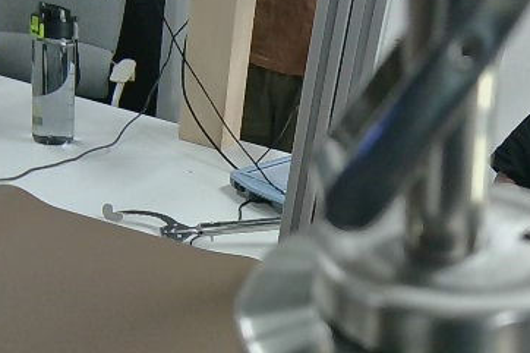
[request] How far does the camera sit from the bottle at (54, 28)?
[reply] 111.2cm.
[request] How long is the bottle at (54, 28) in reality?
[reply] 23.6cm.
